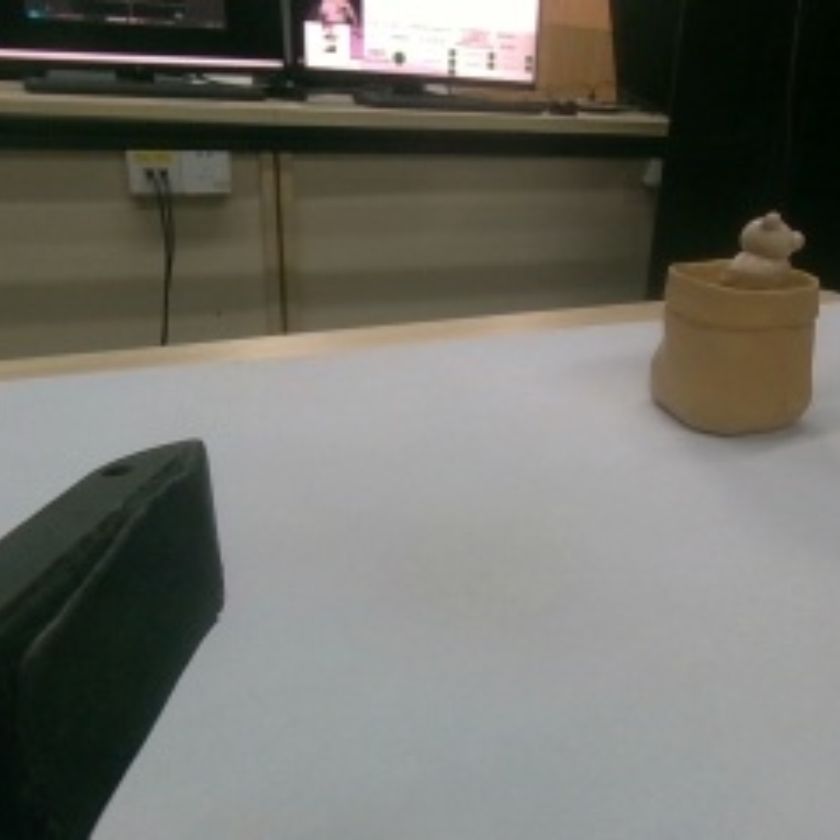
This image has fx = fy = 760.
Would the distant cup seen at x=733, y=351 make it through a 100 mm-wide passage? Yes or no? Answer: Yes
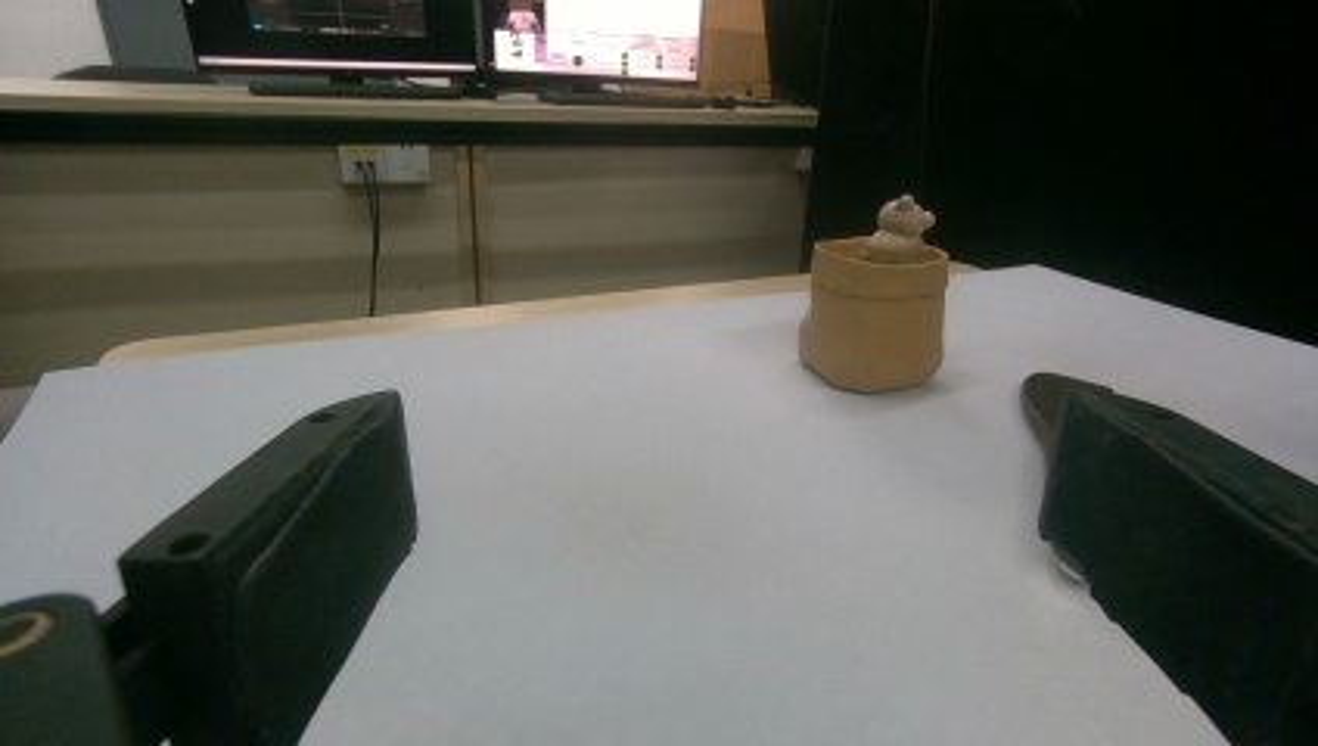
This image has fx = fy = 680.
Would the pot seen at x=878, y=312 make it through a 60 mm-wide passage? Yes or no? Answer: No
